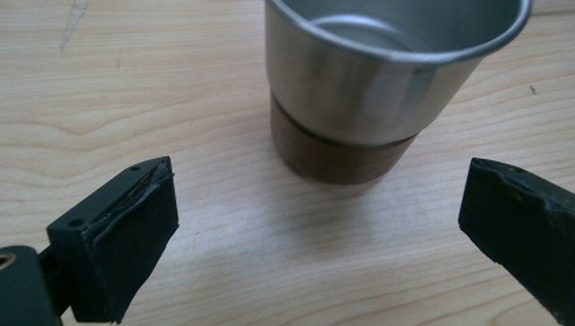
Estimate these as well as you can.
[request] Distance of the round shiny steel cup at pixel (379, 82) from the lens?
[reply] approximately 3.0 in
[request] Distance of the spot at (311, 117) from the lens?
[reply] approximately 3.9 in
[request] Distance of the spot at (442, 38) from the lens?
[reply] approximately 4.7 in
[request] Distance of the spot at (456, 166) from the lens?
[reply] approximately 6.0 in
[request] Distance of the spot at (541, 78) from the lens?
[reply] approximately 7.2 in
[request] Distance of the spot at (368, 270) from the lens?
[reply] approximately 5.0 in
